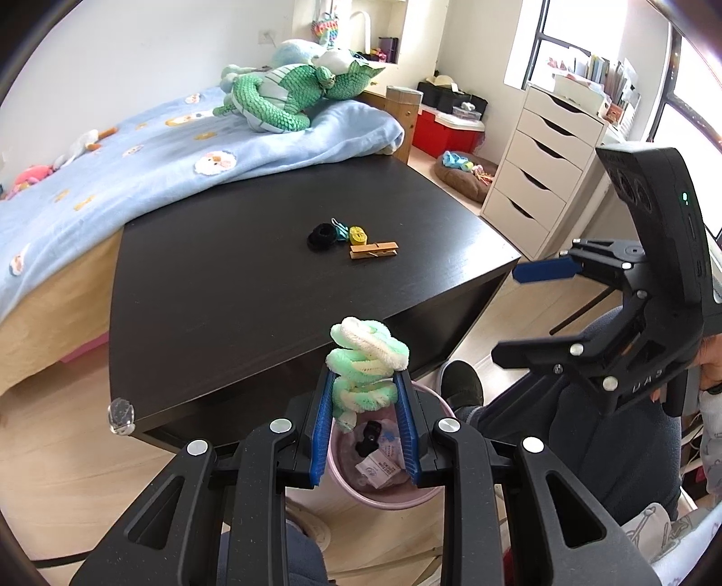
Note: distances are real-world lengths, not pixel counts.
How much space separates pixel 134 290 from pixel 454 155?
60.70 inches

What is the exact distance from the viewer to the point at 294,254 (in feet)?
1.113

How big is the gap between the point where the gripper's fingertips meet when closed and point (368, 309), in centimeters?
17.0

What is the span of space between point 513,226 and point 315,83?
0.955 metres

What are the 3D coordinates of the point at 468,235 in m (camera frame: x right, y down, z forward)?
(0.165, -0.111, 0.408)

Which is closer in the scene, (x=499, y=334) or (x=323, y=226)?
(x=323, y=226)

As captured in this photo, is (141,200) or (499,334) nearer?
(141,200)

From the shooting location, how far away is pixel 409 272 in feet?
1.116

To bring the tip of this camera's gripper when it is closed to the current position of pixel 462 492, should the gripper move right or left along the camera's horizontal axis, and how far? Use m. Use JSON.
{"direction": "right", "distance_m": 0.023}

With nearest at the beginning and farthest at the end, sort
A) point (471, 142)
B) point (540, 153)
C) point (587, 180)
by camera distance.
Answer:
point (587, 180) → point (540, 153) → point (471, 142)

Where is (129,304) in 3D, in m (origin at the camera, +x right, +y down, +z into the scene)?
(-0.299, -0.002, 0.262)

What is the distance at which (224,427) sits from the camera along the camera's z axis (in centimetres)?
33.9

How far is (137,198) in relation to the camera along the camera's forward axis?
0.356m

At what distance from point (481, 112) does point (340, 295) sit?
1762 millimetres

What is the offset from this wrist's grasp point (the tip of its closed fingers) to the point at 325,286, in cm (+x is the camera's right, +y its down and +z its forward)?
(-4.2, -5.6, 18.0)

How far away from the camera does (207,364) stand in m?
0.236

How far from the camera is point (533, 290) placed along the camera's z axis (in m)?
0.918

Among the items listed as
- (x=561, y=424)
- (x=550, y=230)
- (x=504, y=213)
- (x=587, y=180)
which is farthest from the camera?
(x=504, y=213)

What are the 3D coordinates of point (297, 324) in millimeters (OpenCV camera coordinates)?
(-67, 20, 277)

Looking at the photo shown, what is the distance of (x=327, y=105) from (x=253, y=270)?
561 millimetres

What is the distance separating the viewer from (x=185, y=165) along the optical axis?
408 mm

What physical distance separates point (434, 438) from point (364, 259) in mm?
288

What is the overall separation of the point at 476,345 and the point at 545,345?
67.2 cm

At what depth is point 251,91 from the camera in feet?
1.404

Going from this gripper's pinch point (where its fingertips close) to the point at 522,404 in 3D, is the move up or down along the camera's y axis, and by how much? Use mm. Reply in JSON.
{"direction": "down", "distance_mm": 98}

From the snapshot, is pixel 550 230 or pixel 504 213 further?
pixel 504 213

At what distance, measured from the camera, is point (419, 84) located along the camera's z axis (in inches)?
53.28
